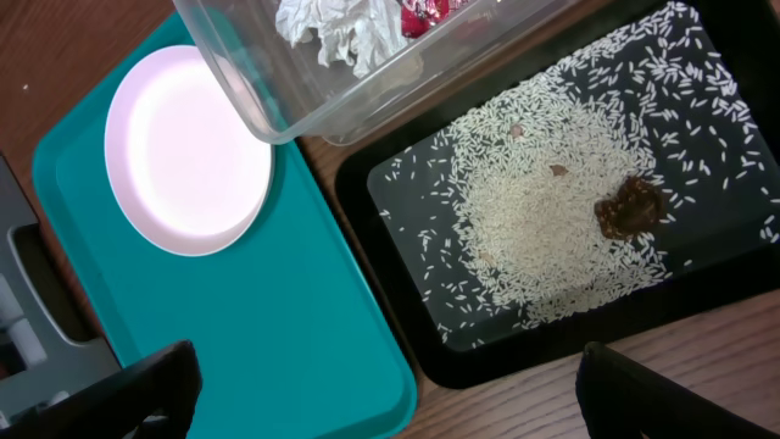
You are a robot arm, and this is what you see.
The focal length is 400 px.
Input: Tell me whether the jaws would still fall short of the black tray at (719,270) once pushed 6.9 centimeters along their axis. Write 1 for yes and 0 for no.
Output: 1
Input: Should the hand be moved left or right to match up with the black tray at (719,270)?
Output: right
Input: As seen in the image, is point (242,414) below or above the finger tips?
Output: below
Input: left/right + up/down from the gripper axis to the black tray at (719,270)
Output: 21.6 centimeters right, 6.5 centimeters down
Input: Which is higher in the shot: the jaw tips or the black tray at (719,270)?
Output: the black tray at (719,270)
